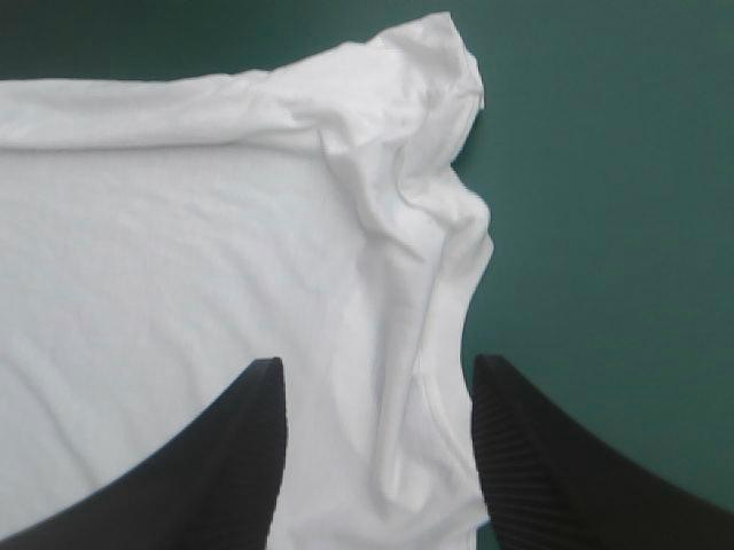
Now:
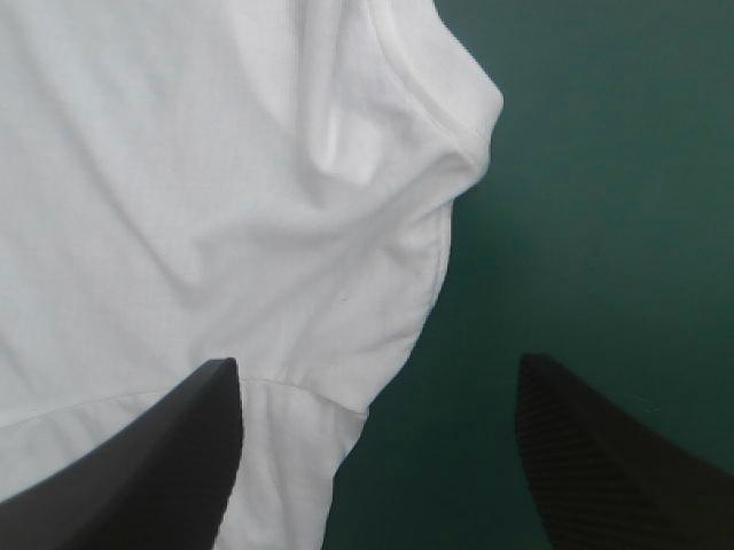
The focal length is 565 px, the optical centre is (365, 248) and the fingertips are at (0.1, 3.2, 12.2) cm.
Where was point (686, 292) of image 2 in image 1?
out of view
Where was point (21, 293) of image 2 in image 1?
out of view
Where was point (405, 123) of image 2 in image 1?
[447, 473]
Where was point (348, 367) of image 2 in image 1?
out of view
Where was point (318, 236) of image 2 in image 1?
[383, 542]
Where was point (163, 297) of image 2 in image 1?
out of view
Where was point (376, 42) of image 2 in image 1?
[429, 411]
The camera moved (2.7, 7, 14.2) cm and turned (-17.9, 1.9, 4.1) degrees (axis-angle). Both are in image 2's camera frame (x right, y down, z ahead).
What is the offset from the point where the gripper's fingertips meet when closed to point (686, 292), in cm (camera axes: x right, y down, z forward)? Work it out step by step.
In image 1: out of view, so can't triangulate
Depth ≈ 23.0 cm
Right of the camera ≈ 12.9 cm
Down from the camera ≈ 1.8 cm
From the fingertips = (right, down, depth) − fingertips = (12.9, 1.8, 23.0) − (0.1, 3.2, 12.2) = (12.8, -1.4, 10.8) cm
Between the fingers? no
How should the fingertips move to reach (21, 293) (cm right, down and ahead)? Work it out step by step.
In image 1: out of view, so can't triangulate
Depth ≈ 25.9 cm
Right of the camera ≈ -15.6 cm
Down from the camera ≈ 2.1 cm
From the fingertips = (right, down, depth) − fingertips = (-15.6, 2.1, 25.9) − (0.1, 3.2, 12.2) = (-15.7, -1.1, 13.7) cm
Between the fingers? no
